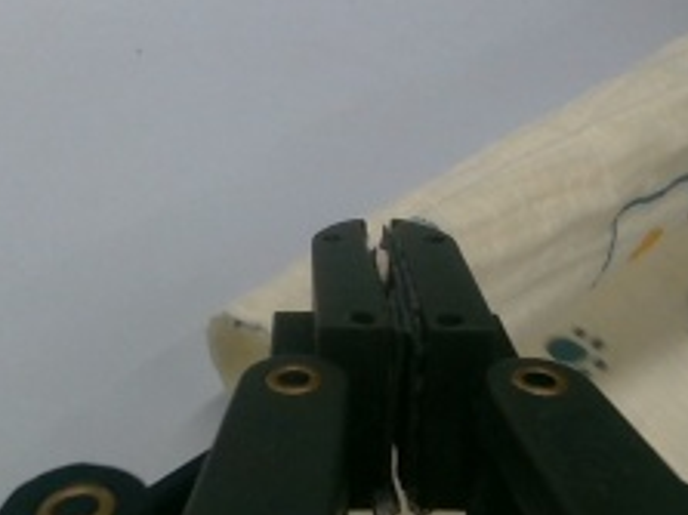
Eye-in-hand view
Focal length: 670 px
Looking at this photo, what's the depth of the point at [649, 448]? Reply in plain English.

66 millimetres or so.

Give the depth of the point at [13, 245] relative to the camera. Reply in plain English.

Estimated at 198 millimetres.

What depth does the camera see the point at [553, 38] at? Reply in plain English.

275 millimetres, roughly.

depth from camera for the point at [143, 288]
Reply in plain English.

Close to 188 millimetres.

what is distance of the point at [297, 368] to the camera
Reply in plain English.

I'd estimate 81 millimetres.

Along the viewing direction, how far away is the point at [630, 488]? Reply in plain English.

Estimated at 60 millimetres.

